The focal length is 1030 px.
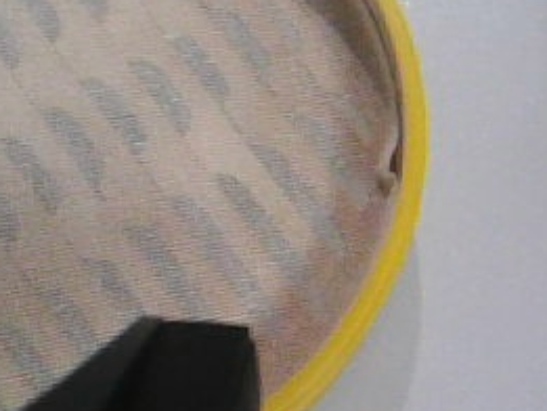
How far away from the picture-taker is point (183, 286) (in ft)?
1.08

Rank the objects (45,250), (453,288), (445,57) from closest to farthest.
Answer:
(45,250) < (453,288) < (445,57)

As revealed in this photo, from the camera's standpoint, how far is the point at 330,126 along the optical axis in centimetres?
34.2

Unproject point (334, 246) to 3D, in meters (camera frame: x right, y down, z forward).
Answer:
(0.019, 0.013, 0.332)

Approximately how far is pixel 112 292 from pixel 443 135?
5.16 inches

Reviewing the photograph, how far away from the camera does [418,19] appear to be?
1.276ft

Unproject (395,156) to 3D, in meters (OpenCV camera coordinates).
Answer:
(0.038, -0.015, 0.320)

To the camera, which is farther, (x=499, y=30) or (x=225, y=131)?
(x=499, y=30)

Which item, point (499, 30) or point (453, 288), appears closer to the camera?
point (453, 288)

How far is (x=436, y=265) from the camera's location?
1.186ft

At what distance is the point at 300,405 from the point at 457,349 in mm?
87

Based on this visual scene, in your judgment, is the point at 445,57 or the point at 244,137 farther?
the point at 445,57

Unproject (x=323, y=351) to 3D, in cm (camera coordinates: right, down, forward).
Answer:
(1.4, 4.0, 28.7)

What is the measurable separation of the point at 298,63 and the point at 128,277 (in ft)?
0.29

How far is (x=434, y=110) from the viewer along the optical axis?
0.38 metres

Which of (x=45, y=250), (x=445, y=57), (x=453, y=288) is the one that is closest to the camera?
(x=45, y=250)

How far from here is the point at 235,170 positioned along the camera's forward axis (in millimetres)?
339

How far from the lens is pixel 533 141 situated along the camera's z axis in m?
0.37

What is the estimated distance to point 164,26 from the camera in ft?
1.16

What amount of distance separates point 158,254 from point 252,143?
0.153ft

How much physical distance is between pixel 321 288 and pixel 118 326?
0.06 meters

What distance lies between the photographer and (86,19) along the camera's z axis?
355 millimetres

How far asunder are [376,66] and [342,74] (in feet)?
0.05
